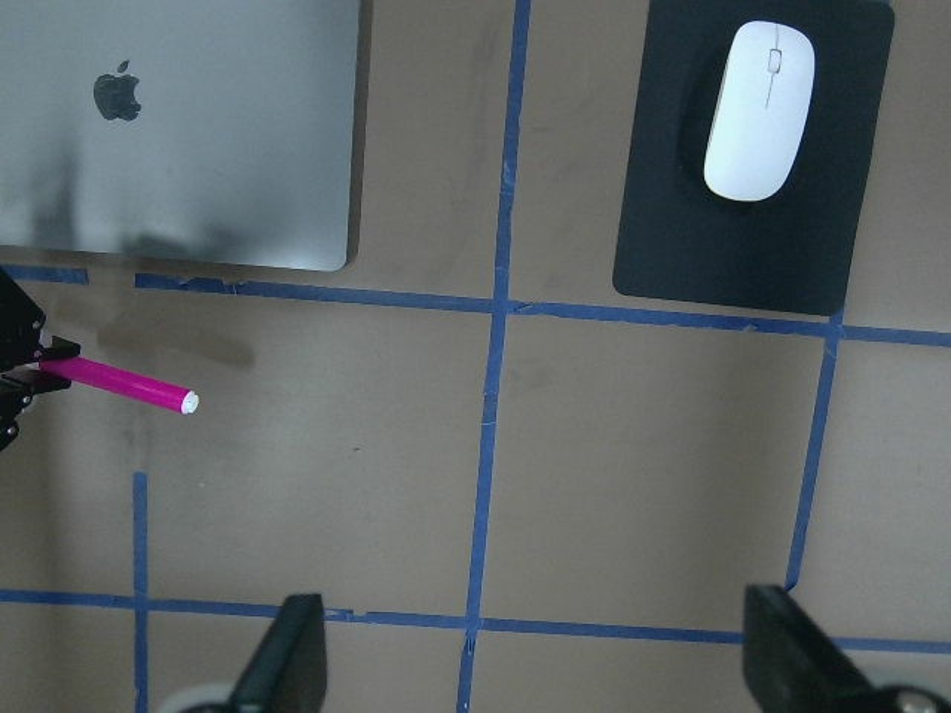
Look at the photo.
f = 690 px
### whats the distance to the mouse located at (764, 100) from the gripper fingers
0.391m

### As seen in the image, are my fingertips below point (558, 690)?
no

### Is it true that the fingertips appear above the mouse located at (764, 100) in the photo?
no

